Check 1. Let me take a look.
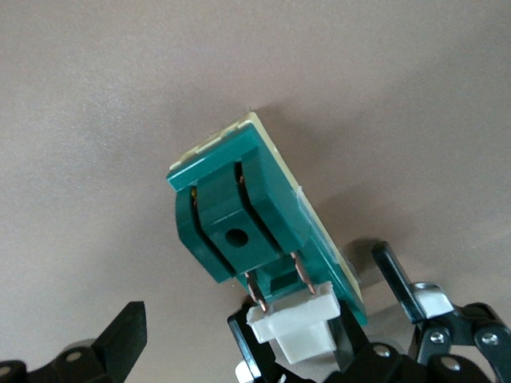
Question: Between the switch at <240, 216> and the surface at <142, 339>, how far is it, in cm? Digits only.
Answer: 8.6

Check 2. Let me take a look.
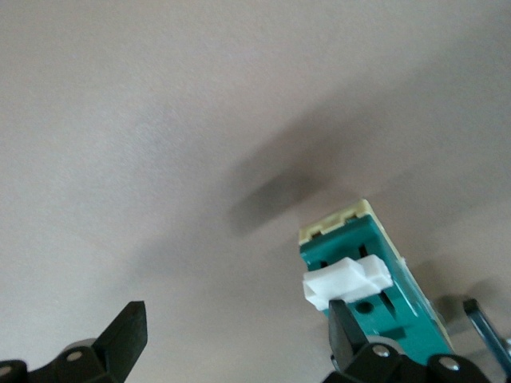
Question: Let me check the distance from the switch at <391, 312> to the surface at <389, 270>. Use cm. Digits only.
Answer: 2.2

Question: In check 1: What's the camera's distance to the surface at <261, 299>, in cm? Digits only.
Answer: 13.7

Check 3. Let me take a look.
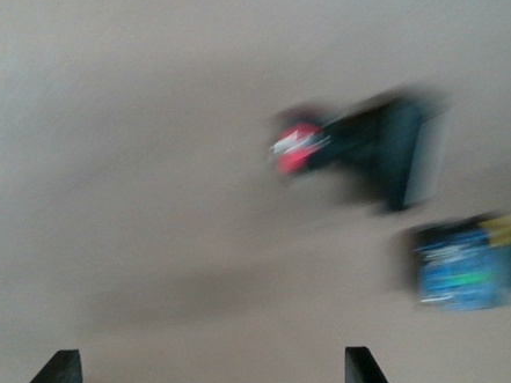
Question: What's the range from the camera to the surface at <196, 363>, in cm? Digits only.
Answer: 26.1

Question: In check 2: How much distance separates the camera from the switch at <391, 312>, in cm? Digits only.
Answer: 15.0

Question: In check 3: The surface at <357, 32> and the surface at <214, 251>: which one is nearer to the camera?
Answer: surface at <357, 32>

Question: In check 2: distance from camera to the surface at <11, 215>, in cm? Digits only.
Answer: 21.9

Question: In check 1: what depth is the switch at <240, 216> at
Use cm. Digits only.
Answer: 11.0

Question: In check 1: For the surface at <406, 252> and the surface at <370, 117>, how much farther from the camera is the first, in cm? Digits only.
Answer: 3.2

